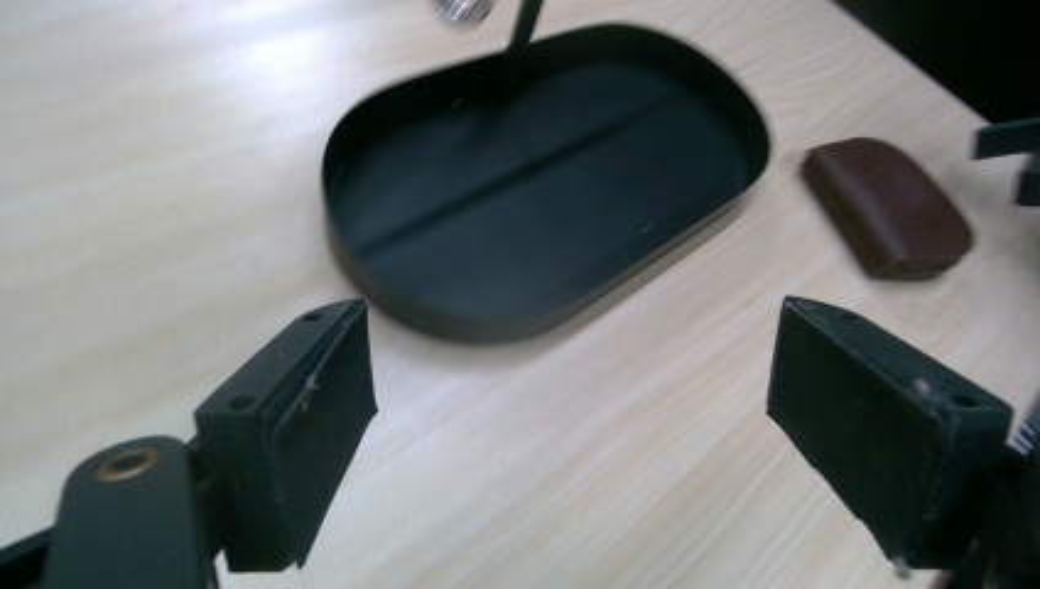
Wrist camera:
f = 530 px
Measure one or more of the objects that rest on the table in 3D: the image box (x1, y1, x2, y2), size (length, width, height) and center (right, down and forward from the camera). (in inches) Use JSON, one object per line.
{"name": "black oval tray", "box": [324, 25, 770, 341], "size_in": [11.8, 6.2, 1.2], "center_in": [1.2, -3.2, 12.2]}

